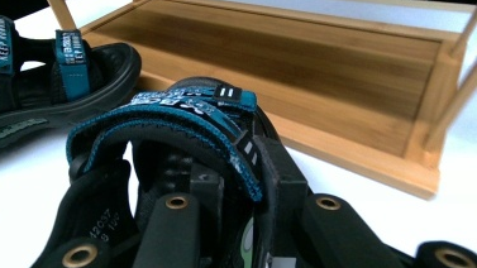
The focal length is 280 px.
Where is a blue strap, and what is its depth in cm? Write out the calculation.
Position in the image: (71, 60)
Opposite edges: (66, 31), (79, 98)
Apparent span = sqrt((79 - 66)^2 + (98 - 31)^2) = 68 px
Physical span ≈ 5.7 cm
Distance = focal length * physical span / apparent span = 280 * 5.7 / 68 = 23.5 cm
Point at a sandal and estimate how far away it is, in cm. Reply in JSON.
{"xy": [3, 103], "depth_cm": 21.1}
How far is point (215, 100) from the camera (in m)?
0.109
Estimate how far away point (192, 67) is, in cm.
30.6
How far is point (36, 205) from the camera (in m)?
0.207
